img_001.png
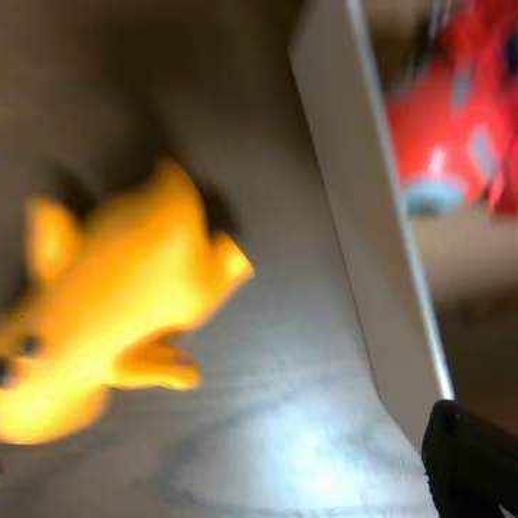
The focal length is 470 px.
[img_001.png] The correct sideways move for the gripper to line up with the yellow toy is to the left.
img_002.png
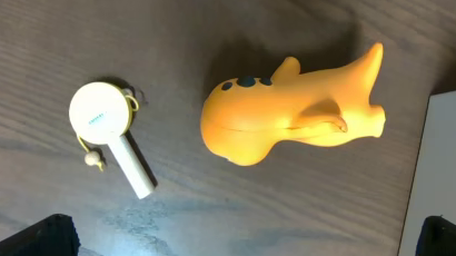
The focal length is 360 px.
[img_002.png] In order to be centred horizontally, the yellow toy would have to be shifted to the left.
